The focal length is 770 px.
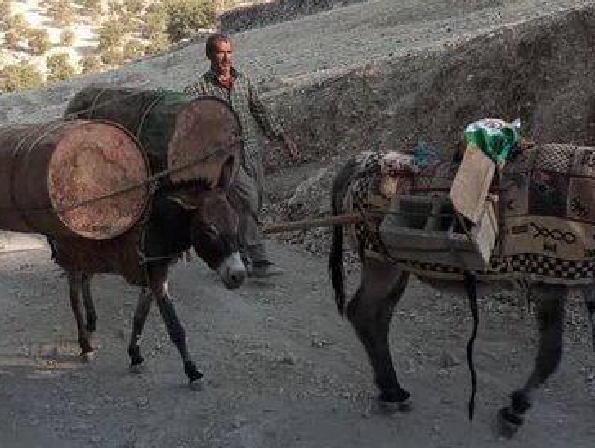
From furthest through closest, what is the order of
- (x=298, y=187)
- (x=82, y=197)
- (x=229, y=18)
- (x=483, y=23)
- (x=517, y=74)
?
(x=229, y=18), (x=483, y=23), (x=298, y=187), (x=517, y=74), (x=82, y=197)

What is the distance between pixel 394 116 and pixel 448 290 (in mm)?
4211

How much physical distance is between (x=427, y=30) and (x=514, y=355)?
927 centimetres

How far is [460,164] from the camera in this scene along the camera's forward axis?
4009mm

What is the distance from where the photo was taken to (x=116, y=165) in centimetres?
473

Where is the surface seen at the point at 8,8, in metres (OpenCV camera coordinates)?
(-17.89, -13.39, 47.60)

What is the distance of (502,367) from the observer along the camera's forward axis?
16.5 feet

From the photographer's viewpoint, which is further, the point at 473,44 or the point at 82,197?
the point at 473,44

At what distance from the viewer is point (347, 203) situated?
4.58m

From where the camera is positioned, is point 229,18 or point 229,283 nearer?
point 229,283

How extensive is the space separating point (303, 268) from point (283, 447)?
9.68 feet

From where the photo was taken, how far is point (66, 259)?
552 cm

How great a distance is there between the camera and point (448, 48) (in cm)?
896

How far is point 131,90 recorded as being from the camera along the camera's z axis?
566 centimetres

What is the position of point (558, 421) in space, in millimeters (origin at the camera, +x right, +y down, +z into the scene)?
(1479, 1112, 4352)

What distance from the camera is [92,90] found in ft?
19.9

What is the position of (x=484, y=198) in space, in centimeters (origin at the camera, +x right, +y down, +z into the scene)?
(94, -13, 379)

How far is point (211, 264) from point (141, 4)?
48.3 meters

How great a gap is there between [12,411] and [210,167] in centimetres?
206

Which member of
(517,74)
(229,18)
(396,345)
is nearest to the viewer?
(396,345)

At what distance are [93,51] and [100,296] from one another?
39.8 meters

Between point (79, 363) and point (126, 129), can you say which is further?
point (79, 363)

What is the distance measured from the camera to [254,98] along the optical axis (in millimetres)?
6661
